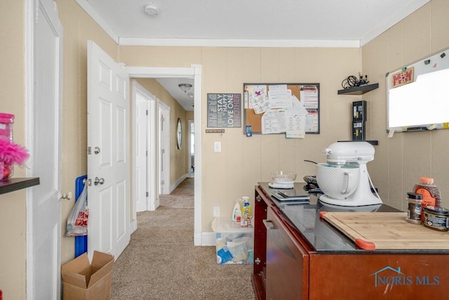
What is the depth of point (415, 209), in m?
0.861
